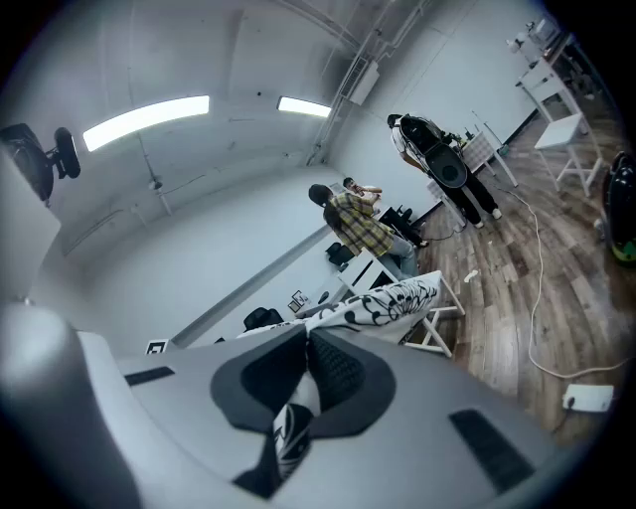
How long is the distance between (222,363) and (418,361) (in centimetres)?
8.8

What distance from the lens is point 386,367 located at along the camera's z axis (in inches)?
2.05

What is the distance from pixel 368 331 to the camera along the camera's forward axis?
0.335ft

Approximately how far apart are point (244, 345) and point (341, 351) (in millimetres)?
50

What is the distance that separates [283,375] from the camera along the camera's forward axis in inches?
2.96

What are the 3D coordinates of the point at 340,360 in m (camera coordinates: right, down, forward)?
(0.013, 0.056, 0.068)

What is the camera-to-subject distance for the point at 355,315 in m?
0.101

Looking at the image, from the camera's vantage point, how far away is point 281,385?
0.072 metres

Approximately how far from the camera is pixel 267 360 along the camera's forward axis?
2.48 inches

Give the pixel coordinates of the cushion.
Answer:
(383, 302)

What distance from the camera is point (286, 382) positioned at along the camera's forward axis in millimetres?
77

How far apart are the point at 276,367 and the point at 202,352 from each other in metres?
0.040

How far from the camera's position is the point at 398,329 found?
0.112 meters

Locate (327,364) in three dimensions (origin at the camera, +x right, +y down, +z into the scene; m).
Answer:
(0.007, 0.067, 0.078)
